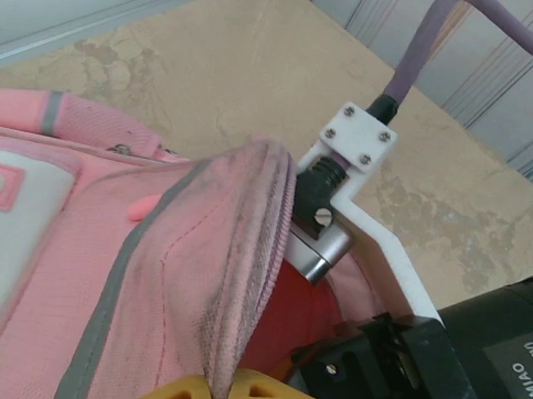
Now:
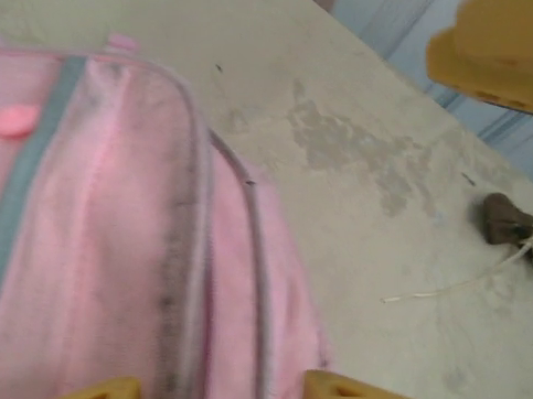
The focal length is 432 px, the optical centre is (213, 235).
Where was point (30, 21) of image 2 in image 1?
[157, 110]
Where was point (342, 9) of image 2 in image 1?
[428, 79]
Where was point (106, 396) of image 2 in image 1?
on the gripper
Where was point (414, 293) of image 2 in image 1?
hidden
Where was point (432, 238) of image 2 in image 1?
hidden
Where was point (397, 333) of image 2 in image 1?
out of view
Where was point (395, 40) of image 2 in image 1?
[481, 110]
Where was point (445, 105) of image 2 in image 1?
[528, 175]
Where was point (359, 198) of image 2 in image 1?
[441, 275]
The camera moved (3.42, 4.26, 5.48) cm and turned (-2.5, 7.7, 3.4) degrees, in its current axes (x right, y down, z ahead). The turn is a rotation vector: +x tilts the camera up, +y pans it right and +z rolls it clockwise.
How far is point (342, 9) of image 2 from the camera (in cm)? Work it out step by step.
Same point in image 1: (428, 79)
Lens distortion: small
Without the rotation = (428, 79) rotated by (2.5, -7.7, -3.4) degrees = (353, 56)
Parallax in y = 56 - 9 = 47 px
Pixels from centre = 56 - 235 = -179 px
Depth = (focal length · move down - pixels from centre · move ahead) / parallax = (432 · 4.26 - (-179) · 5.48) / 47 = (1840.32 - (-980.92)) / 47 = 2821.24 / 47 = 60.0 cm
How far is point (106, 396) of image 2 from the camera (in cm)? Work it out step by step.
Same point in image 1: it moves with the camera, so can't triangulate
Depth ≈ 8.2 cm
